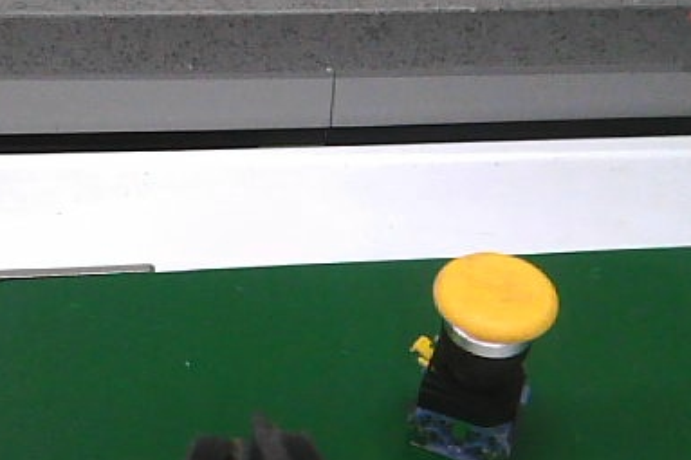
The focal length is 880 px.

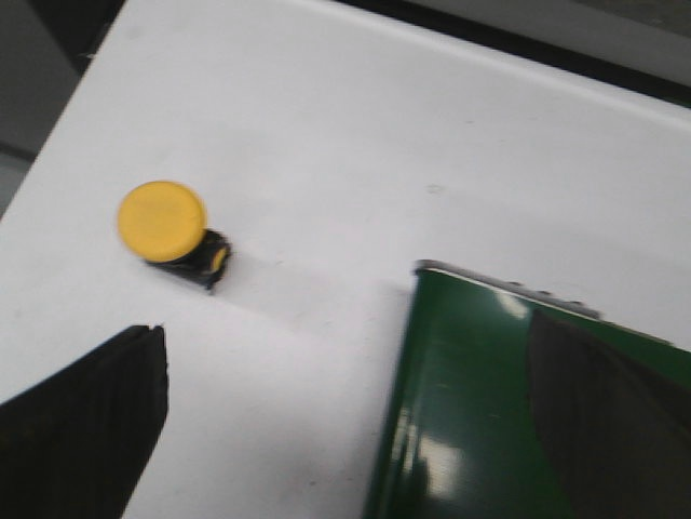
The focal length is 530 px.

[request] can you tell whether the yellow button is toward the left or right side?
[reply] left
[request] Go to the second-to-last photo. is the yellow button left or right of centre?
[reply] right
